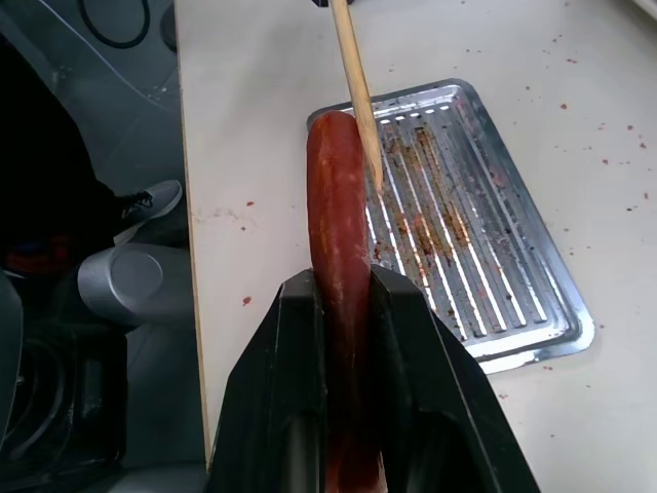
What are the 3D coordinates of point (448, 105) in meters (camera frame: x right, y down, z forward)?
(0.099, -0.110, 0.316)

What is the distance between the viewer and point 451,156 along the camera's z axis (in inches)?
11.68

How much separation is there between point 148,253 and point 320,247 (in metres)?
0.405

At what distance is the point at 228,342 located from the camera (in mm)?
267

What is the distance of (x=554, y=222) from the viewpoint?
10.56 inches

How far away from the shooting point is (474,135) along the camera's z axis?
30.1 centimetres

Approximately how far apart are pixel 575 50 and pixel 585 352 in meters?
0.249

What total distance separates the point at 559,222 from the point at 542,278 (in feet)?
0.151

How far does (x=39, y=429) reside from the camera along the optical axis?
12.55 inches

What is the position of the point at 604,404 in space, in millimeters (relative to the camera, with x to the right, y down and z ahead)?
(155, 87, 220)

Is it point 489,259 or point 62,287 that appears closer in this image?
point 489,259

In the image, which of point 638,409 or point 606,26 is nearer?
point 638,409

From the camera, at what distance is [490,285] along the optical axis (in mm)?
253

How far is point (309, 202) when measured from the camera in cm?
9.4

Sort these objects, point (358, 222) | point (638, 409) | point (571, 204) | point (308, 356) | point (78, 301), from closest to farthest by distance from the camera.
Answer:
point (308, 356)
point (358, 222)
point (638, 409)
point (571, 204)
point (78, 301)

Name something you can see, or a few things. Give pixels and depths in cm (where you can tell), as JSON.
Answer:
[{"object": "skewer", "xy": [353, 76]}, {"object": "sausage", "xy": [337, 206], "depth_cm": 8.8}]

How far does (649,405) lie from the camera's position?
0.711ft

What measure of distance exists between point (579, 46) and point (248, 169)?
11.41 inches
